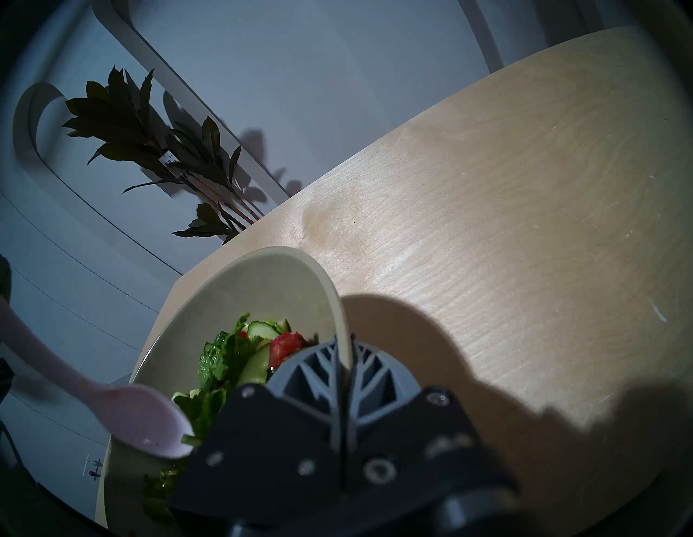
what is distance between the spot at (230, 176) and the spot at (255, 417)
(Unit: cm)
168.8 centimeters
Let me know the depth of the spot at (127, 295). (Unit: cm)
254.6 centimeters
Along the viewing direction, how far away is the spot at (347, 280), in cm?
27.5 centimeters
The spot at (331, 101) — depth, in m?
1.453 meters
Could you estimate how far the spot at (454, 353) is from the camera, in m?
0.168 meters
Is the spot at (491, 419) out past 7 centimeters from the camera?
yes
